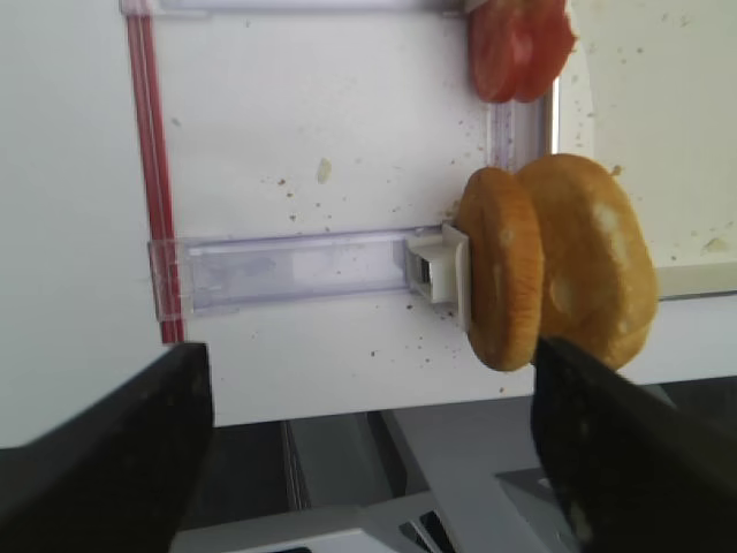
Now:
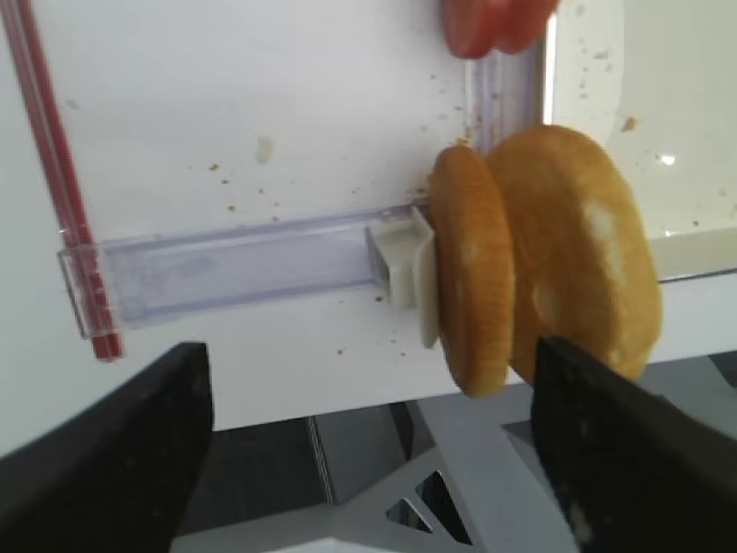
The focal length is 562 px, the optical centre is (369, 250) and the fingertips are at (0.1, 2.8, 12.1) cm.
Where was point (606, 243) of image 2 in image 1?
[612, 234]
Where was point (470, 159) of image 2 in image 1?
[501, 173]
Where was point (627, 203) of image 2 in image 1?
[626, 205]
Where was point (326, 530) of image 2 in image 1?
[354, 523]
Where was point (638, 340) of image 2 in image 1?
[641, 313]
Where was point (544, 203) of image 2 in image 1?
[559, 210]
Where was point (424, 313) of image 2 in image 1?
[461, 300]
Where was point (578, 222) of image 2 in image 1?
[589, 221]
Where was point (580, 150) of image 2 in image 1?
[587, 167]
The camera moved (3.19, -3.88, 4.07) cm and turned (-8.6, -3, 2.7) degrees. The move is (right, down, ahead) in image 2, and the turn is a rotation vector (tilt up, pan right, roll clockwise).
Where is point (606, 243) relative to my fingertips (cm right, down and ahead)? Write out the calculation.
In image 1: (612, 234)
Lens distortion: small
Without the rotation = (612, 234) rotated by (8.6, 3, -2.7) degrees = (649, 134)
Parallax in y = 134 - 243 = -109 px
Pixels from centre = 134 - 250 = -116 px
Depth = (focal length * move down - pixels from centre * move ahead) / parallax = (562 * (-3.88) - (-116) * 4.07) / (-109) = (-2180.56 - (-472.12)) / (-109) = -1708.44 / (-109) = 15.7 cm
Right of the camera = (x - centre x) * depth / focal length = (606 - 369) * 15.7 / 562 = 6.6 cm
Down from the camera = (y - centre y) * depth / focal length = (243 - 250) * 15.7 / 562 = -0.2 cm
Offset = (right, down, depth) - fingertips = (6.6, -0.2, 15.7) - (0.1, 2.8, 12.1) = (6.5, -3.0, 3.6) cm
Is that point where the fingertips would close? no
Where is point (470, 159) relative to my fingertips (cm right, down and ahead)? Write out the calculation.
In image 1: (501, 173)
Lens distortion: small
Without the rotation = (501, 173) rotated by (8.6, 3, -2.7) degrees = (532, 76)
Parallax in y = 76 - 159 = -83 px
Pixels from centre = 76 - 250 = -174 px
Depth = (focal length * move down - pixels from centre * move ahead) / parallax = (562 * (-3.88) - (-174) * 4.07) / (-83) = (-2180.56 - (-708.18)) / (-83) = -1472.38 / (-83) = 17.7 cm
Right of the camera = (x - centre x) * depth / focal length = (470 - 369) * 17.7 / 562 = 3.2 cm
Down from the camera = (y - centre y) * depth / focal length = (159 - 250) * 17.7 / 562 = -2.9 cm
Offset = (right, down, depth) - fingertips = (3.2, -2.9, 17.7) - (0.1, 2.8, 12.1) = (3.1, -5.7, 5.6) cm
Is that point where the fingertips would close? no
